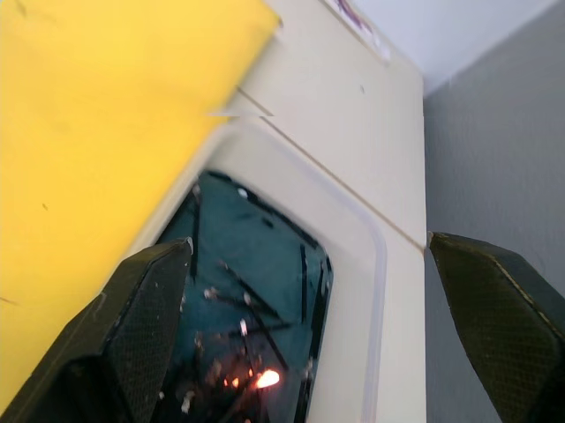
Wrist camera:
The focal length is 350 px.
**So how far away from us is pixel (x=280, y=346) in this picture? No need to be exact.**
9 inches

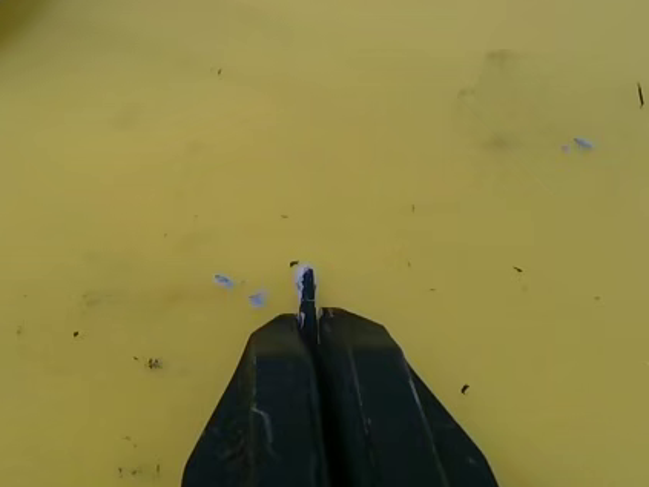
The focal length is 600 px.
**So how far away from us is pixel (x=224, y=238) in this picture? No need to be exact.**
5 inches

